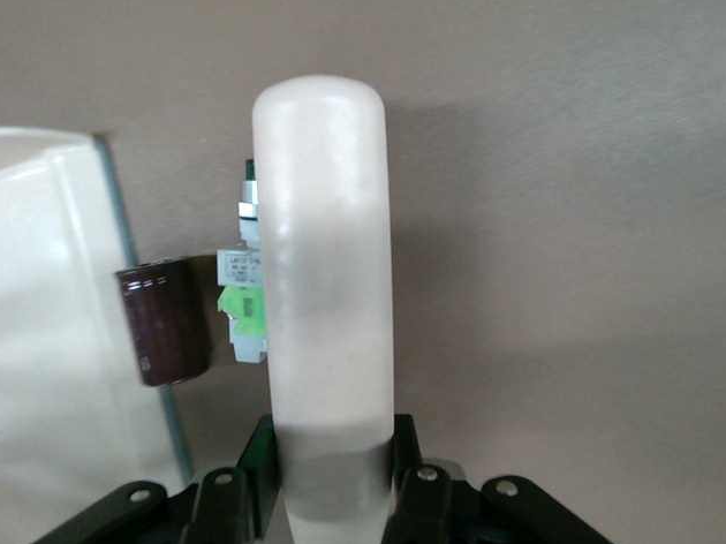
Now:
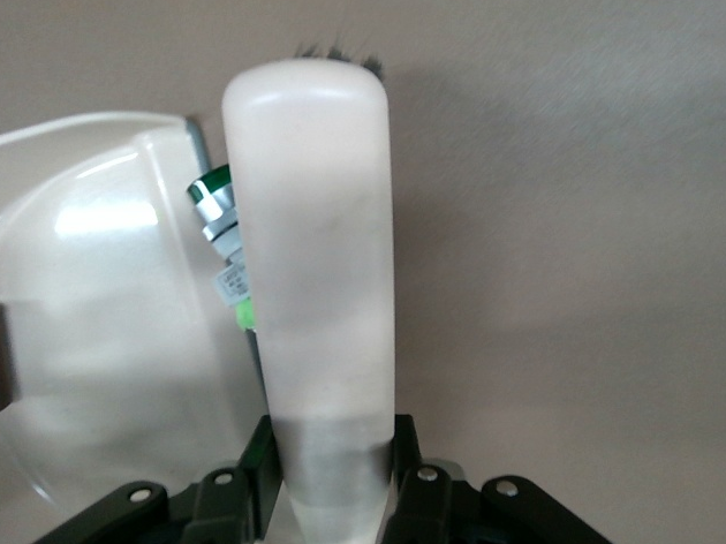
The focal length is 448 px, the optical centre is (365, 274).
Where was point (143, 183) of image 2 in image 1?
[52, 196]
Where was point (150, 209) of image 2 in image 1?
[58, 220]
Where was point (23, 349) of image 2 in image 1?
out of view
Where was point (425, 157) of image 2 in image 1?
hidden
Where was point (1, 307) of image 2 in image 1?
out of view
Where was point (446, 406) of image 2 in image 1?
hidden
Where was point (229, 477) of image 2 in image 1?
on the gripper
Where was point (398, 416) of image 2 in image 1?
on the gripper
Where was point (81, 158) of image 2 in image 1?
out of view
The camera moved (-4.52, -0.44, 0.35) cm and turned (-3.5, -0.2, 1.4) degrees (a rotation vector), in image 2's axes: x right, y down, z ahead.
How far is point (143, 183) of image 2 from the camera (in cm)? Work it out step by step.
Match in image 1: (52, 196)
Lens distortion: small
With the camera's turn undone = (52, 196) rotated by (3.5, 0.2, -1.4) degrees = (48, 175)
Parallax in x = 48 - 143 = -95 px
Pixels from centre = 48 - 365 = -317 px
Depth = (focal length * move right - pixels from centre * move ahead) / parallax = (448 * (-4.52) - (-317) * 0.35) / (-95) = (-2024.96 - (-110.95)) / (-95) = -1914.01 / (-95) = 20.1 cm
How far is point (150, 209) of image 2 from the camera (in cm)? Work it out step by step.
Match in image 1: (58, 220)
Lens distortion: small
With the camera's turn undone = (58, 220) rotated by (3.5, 0.2, -1.4) degrees = (56, 200)
Parallax in x = 56 - 150 = -94 px
Pixels from centre = 56 - 365 = -309 px
Depth = (focal length * move right - pixels from centre * move ahead) / parallax = (448 * (-4.52) - (-309) * 0.35) / (-94) = (-2024.96 - (-108.15)) / (-94) = -1916.81 / (-94) = 20.4 cm
